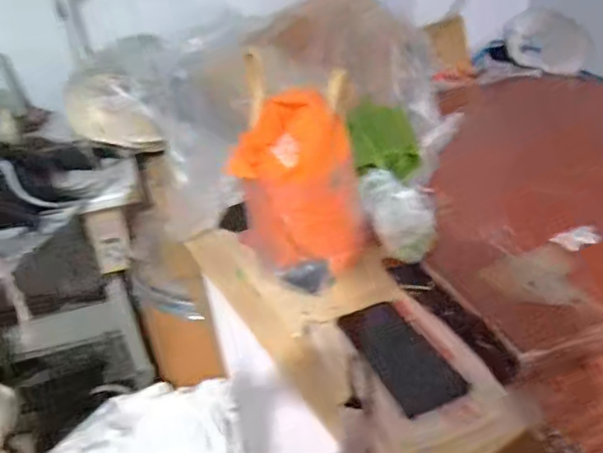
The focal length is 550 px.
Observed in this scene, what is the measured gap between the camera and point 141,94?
106.1 cm

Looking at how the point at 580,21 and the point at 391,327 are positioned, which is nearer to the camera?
the point at 391,327

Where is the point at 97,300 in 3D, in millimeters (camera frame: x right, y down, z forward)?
(-479, 173, 1301)

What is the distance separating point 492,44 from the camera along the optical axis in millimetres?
1471

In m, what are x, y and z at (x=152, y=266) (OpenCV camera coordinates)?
(-0.253, 0.068, 0.941)

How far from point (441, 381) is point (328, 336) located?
13.7 cm

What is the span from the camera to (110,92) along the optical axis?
3.418 ft

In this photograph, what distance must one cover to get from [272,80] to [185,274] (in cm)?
34.5

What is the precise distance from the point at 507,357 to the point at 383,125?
53.6 centimetres

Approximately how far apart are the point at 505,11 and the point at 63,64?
3.604 feet

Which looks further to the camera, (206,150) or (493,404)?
(206,150)

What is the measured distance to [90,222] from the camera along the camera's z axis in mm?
1053

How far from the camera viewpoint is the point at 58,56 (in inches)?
49.93

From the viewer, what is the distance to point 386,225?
737 millimetres

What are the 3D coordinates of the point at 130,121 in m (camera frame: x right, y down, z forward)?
(-0.317, -0.194, 1.028)

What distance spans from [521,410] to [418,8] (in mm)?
1055

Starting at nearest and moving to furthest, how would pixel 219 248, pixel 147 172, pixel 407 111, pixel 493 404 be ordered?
pixel 493 404, pixel 219 248, pixel 407 111, pixel 147 172

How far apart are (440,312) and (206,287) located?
35.8 cm

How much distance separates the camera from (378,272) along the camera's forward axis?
0.734 meters

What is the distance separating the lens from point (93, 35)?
1.296 meters

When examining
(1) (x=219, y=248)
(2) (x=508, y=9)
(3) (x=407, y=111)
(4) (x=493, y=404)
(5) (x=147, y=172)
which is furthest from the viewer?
(2) (x=508, y=9)

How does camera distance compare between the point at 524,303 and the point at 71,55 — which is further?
the point at 71,55

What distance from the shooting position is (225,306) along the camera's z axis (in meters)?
0.788
